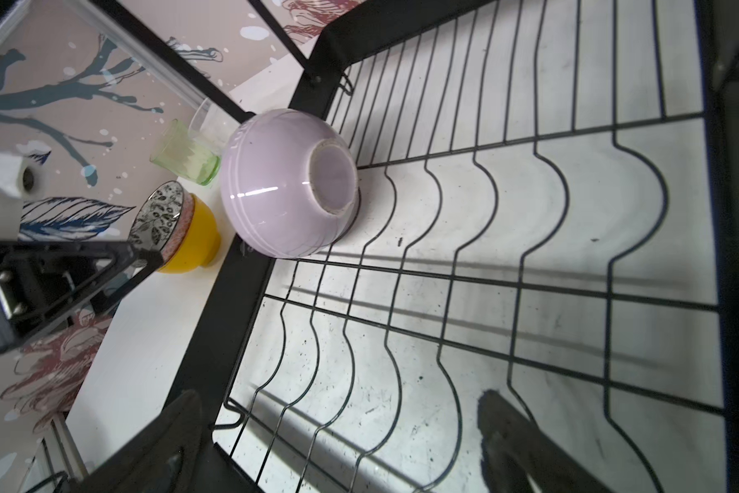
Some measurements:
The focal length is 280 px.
### Does the TCP fall short of the patterned bowl seen at x=159, y=216 after 200 millimeters along its heading?
Yes

### Is my end effector aligned on the lilac bowl seen at x=283, y=185 inside 20 millimeters?
No

### What is the distance that the fingertips are from the yellow bowl seen at x=197, y=241? (in millimetres) No need to be exact.
338 millimeters

### Which way should I jog the tool to line it up with the patterned bowl seen at x=159, y=216, left or right?
Left

### Distance the end effector must still advance to come level with the lilac bowl seen at x=283, y=185? (in millimetres) No need to be exact.
120 millimeters

